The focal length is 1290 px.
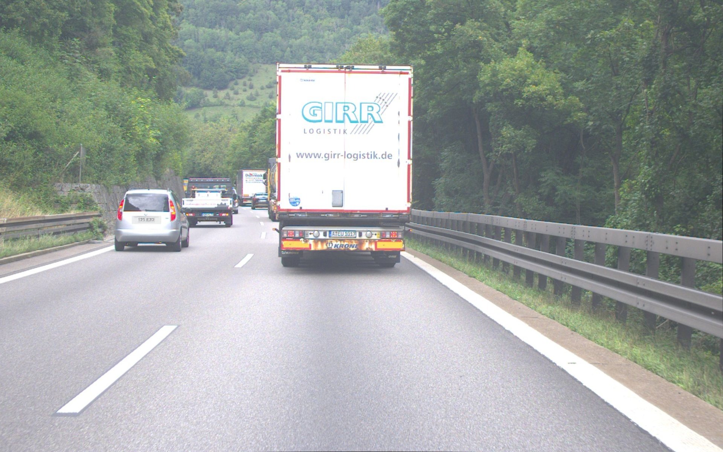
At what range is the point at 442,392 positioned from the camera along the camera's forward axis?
388 inches

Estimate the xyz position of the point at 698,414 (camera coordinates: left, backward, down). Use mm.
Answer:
(-2406, -9141, 1355)

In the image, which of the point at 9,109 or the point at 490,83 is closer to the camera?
the point at 9,109

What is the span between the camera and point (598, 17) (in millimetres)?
39145

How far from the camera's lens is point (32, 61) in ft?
157

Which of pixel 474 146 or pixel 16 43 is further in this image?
pixel 474 146

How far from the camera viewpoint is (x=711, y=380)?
34.9ft

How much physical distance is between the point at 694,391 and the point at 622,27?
82.8ft

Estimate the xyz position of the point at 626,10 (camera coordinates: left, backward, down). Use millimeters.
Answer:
(-7084, -34166, -5538)

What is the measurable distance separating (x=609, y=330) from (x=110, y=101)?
123 feet

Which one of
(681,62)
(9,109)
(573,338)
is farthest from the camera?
(9,109)

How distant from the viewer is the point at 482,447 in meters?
7.71

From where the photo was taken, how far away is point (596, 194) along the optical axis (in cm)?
4333

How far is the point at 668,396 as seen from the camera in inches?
388

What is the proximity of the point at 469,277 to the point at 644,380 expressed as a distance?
13.2 m

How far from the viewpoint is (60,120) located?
4155 cm

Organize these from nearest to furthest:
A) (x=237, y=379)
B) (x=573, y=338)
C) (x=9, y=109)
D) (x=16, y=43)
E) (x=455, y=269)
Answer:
(x=237, y=379) → (x=573, y=338) → (x=455, y=269) → (x=9, y=109) → (x=16, y=43)

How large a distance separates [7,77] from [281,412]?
35645 millimetres

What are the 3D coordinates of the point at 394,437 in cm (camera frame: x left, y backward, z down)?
(-22, -799, 133)

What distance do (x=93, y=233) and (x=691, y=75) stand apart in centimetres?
1729

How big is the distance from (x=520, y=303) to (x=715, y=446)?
10268 millimetres

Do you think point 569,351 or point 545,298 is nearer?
point 569,351

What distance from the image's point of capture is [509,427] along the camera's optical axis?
8445mm
